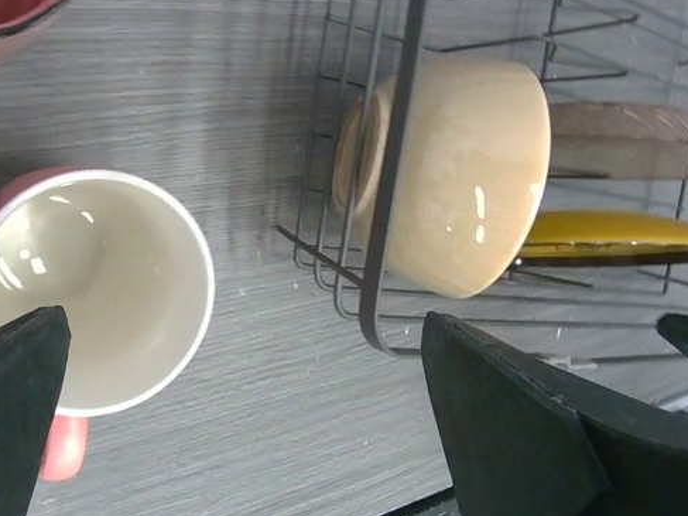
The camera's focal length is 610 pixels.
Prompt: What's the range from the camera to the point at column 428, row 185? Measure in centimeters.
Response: 25.6 cm

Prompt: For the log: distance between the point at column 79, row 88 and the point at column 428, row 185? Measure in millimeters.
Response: 164 mm

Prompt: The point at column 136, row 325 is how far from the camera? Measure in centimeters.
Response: 23.7 cm

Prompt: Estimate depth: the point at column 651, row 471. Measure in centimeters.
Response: 6.9 cm

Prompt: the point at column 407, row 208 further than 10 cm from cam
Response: yes

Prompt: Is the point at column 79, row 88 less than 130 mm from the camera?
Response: no

